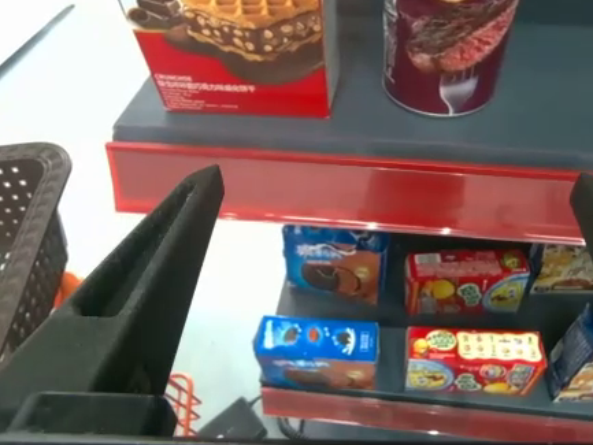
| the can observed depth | 20 cm |
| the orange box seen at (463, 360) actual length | 14 cm |
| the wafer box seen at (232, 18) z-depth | 21 cm |
